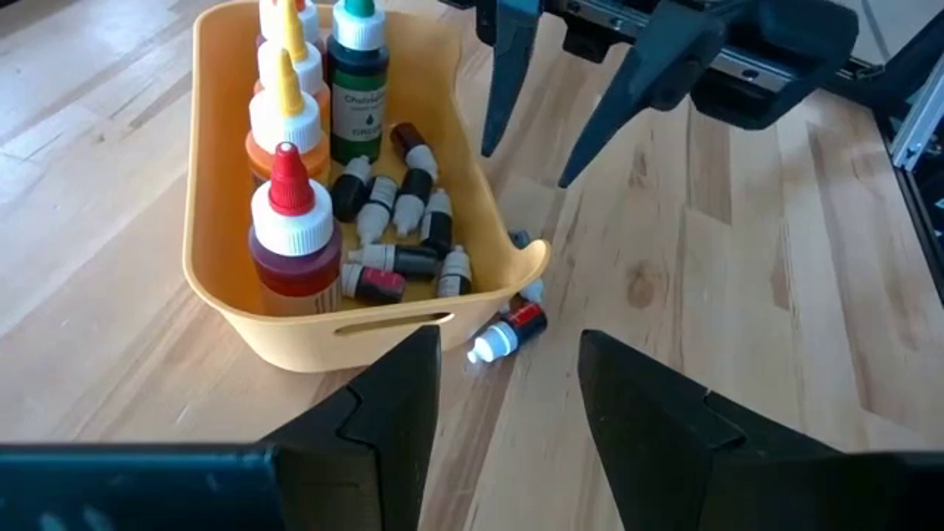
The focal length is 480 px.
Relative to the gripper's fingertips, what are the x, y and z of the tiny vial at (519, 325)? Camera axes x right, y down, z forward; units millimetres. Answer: 14, 11, 148
